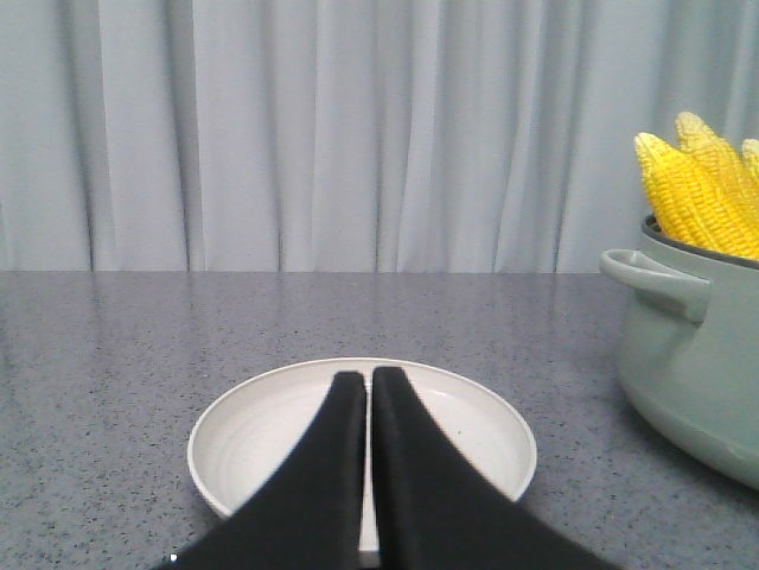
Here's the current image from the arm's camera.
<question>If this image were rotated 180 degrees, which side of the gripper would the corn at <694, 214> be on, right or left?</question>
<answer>left</answer>
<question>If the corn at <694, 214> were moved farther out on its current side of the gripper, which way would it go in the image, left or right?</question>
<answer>right</answer>
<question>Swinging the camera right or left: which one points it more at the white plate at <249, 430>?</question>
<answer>left</answer>
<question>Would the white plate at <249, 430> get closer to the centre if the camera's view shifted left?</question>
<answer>yes</answer>
